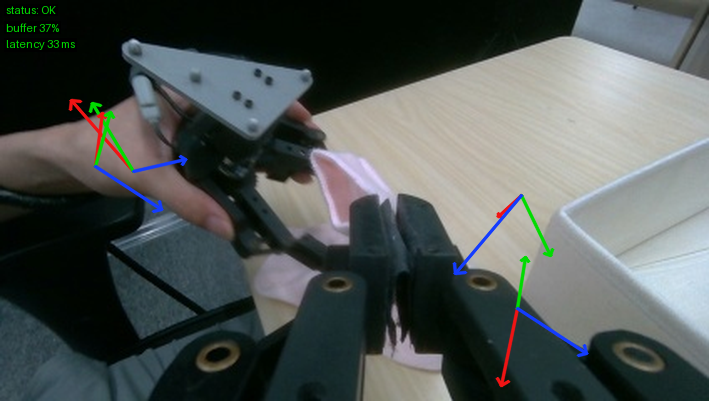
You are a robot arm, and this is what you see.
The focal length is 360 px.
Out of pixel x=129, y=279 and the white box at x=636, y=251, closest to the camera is the white box at x=636, y=251.
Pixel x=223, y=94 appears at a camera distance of 7.3in.
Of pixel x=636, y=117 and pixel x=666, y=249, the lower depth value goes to pixel x=666, y=249.
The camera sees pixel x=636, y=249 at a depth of 10.8in.
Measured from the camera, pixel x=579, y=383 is 1.8in away.
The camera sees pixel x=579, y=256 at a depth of 7.0in.
